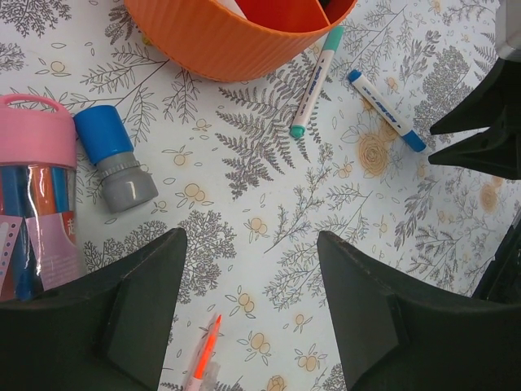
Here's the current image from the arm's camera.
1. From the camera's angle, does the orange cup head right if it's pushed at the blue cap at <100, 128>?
no
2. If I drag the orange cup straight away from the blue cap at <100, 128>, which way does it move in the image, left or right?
right
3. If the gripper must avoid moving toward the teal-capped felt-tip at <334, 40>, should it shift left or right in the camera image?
left
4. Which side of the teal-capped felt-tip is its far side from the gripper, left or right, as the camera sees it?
right
